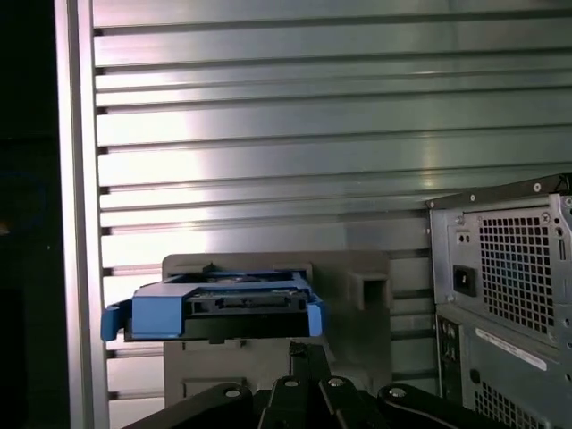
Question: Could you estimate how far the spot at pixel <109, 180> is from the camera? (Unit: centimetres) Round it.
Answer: 34 cm

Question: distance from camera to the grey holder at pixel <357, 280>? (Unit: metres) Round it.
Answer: 0.30 m

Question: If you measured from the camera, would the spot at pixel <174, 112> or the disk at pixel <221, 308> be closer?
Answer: the disk at pixel <221, 308>

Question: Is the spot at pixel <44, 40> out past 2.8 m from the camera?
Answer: no

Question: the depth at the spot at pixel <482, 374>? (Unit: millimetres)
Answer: 263 mm

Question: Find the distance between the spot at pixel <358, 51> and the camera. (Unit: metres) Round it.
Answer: 0.35 m

